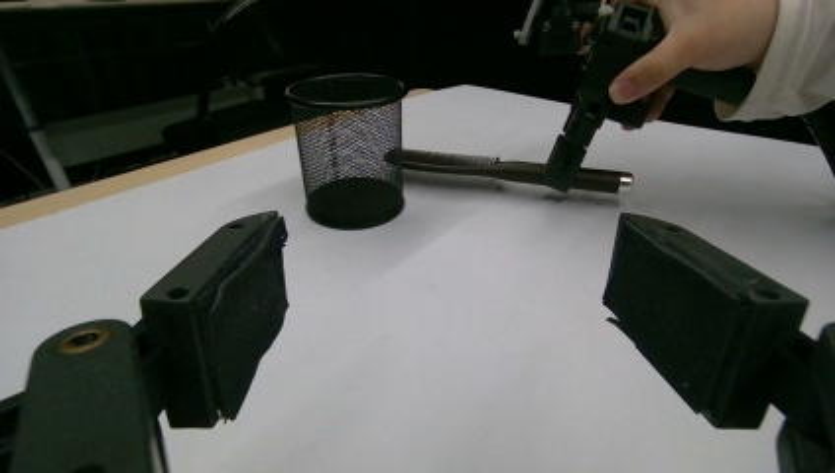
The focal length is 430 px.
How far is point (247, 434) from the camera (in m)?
0.19
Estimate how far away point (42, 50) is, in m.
1.36
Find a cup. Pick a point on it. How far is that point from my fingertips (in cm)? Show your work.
Where the fingertips would meet: at (455, 244), depth ~ 11.2 cm
Cup: at (345, 105), depth ~ 27.9 cm
Ahead = object depth - fingertip depth = 27.9 - 11.2 = 16.7 cm
Right of the fingertips ~ -5.7 cm
Down from the fingertips ~ -8.8 cm
Total distance = sqrt(ahead**2 + right**2 + down**2) = sqrt(16.7**2 + (-5.7)**2 + (-8.8)**2) = 19.7 cm
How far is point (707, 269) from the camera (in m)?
0.08
